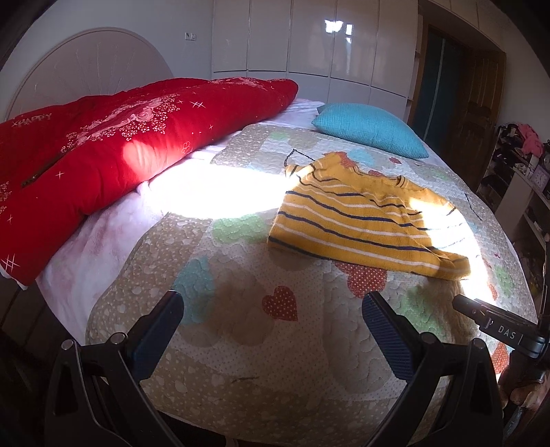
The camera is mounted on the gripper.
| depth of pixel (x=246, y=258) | 27.8 centimeters |
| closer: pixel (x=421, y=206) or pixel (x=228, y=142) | Pixel (x=421, y=206) |
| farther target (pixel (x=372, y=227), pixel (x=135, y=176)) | Pixel (x=135, y=176) |
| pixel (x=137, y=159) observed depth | 35.1 centimeters |
